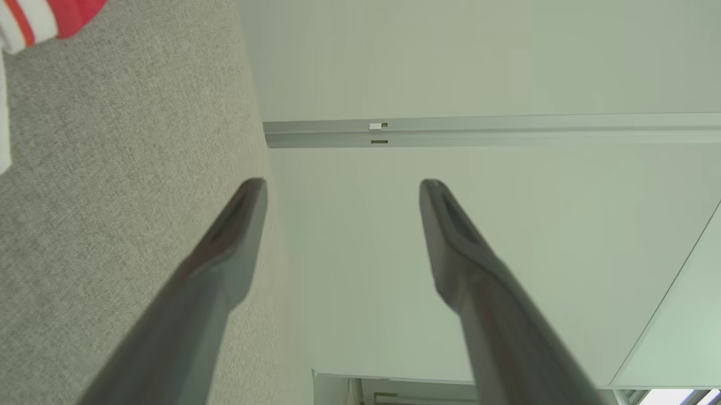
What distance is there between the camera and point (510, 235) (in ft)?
2.857

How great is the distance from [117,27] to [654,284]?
111.7 cm

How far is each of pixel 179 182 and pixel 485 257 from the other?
193 millimetres

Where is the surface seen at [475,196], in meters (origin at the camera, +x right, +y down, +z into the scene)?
(0.236, -0.014, 0.820)

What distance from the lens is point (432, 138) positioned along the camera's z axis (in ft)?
2.452

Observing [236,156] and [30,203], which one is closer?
[30,203]

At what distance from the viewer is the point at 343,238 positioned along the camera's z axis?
0.940 meters

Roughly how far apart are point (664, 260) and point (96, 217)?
1.060m

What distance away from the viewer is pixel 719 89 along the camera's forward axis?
2.078 feet

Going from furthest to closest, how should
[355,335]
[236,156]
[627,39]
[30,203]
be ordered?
[355,335], [627,39], [236,156], [30,203]

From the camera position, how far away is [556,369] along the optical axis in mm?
65

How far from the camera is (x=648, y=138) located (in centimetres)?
70.6

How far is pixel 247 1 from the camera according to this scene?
0.602 metres

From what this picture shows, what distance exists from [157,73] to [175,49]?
26 millimetres

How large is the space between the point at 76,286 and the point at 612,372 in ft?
4.344

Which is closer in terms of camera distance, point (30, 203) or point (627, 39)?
point (30, 203)

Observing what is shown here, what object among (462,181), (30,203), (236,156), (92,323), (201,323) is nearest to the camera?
(201,323)

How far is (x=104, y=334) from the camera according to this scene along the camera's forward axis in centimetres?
16.7

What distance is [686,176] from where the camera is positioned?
750 millimetres

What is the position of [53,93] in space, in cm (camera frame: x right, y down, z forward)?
(-11.6, -4.1, 13.3)

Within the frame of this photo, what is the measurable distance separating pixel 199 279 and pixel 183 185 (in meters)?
0.169

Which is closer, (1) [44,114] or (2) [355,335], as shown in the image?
(1) [44,114]

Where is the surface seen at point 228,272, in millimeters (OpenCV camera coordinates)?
(-28, 15, 81)
